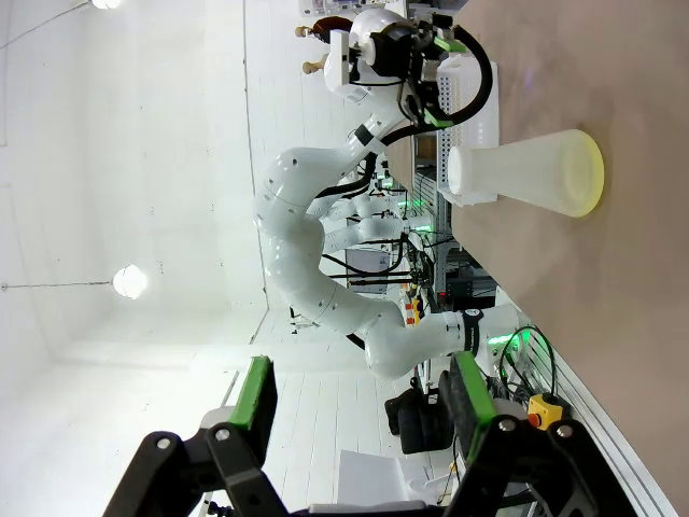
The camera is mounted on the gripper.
| the flask at (517,172) camera depth | 1.0 feet |
| pixel (94,220) distance from lens | 14.4 feet |
| depth to pixel (51,184) | 11.9 feet |
